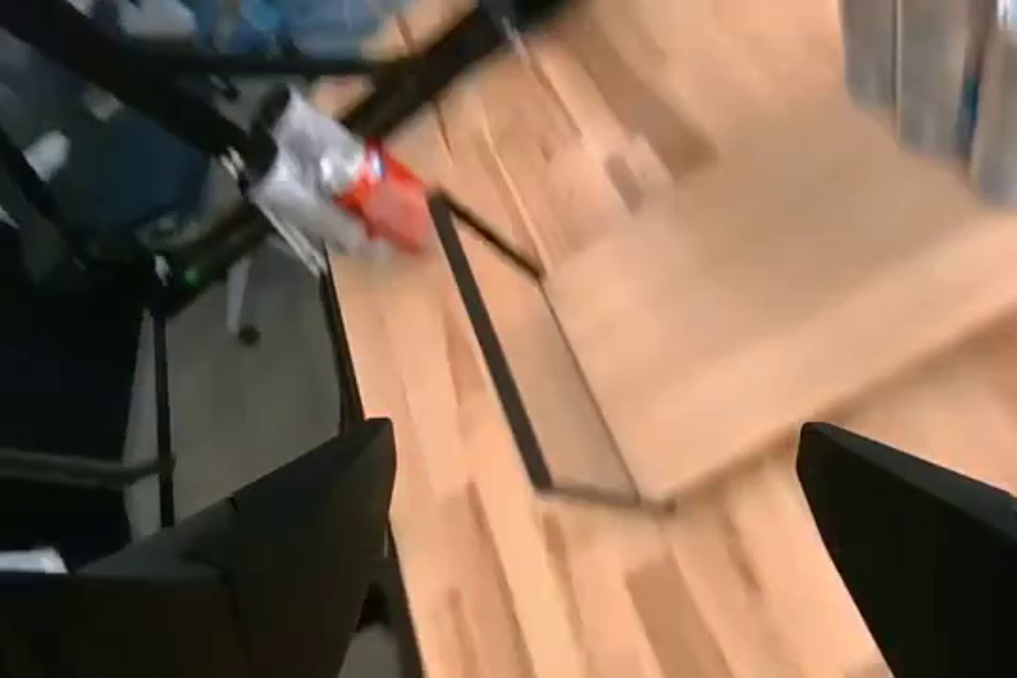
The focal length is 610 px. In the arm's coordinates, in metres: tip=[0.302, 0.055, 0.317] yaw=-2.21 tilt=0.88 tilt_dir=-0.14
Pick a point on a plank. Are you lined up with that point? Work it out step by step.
Plank: pixel (790, 283)
Spot straight below the gripper: (840, 544)
Gap right in the picture ≈ 0.000 m
Gap up in the picture ≈ 0.157 m
Picture right, in the arm's axes = (cos(yaw), sin(yaw)) = (cos(-2.21), sin(-2.21)) = (-0.597, -0.803)
Picture up, in the arm's axes = (-sin(yaw), cos(yaw)) = (0.803, -0.597)
Move = gap right × picture right + gap up × picture up = 0.000 × (-0.597, -0.803) + 0.157 × (0.803, -0.597) = (0.126, -0.094) m
Target = tip + move = (0.302, 0.055) + (0.126, -0.094) = (0.428, -0.039) m
Distance to move = √(0.126² + (-0.094)²) = 0.157 m
Lined up (within 0.02 m)? 0.157 ≥ 0.02, so no
